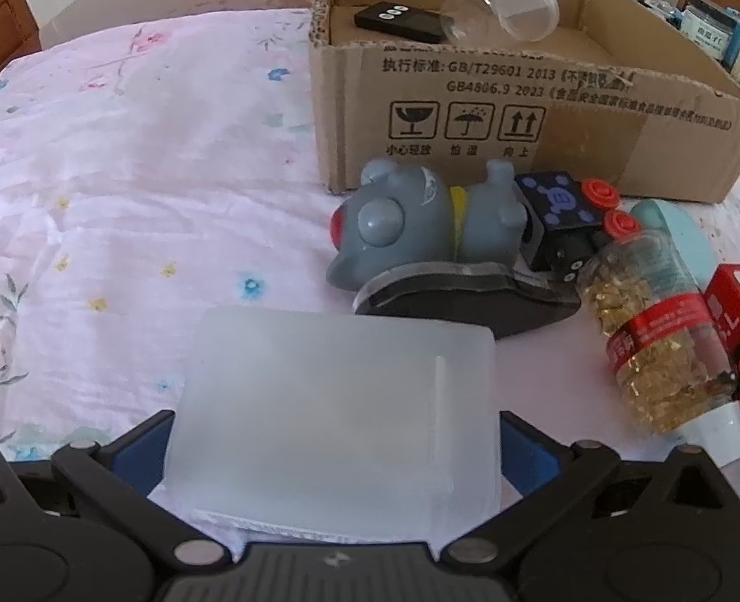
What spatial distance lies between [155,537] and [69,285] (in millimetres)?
155

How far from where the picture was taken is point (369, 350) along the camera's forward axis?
12.5cm

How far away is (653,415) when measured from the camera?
0.422ft

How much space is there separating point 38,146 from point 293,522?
276 mm

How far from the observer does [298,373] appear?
12.1 centimetres

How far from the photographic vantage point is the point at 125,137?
0.231m

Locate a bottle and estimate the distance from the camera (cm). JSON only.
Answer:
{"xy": [648, 335], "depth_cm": 13.6}

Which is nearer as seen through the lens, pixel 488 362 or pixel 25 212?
pixel 488 362

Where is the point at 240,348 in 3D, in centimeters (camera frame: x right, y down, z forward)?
(-3.5, 1.3, 12.3)

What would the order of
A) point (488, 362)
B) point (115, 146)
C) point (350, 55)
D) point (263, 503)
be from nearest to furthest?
point (263, 503) → point (488, 362) → point (350, 55) → point (115, 146)

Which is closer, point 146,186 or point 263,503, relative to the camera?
point 263,503

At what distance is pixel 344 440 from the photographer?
0.113 m

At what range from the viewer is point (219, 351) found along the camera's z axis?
0.402 feet

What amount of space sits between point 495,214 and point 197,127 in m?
0.176

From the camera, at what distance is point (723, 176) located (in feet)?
0.684

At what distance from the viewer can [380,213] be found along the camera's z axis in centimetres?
15.6

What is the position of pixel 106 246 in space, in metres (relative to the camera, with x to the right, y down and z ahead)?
(-0.118, -0.025, 0.185)

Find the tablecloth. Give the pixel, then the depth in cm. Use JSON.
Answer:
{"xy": [103, 210], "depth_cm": 19.6}

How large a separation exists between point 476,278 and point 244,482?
0.090m
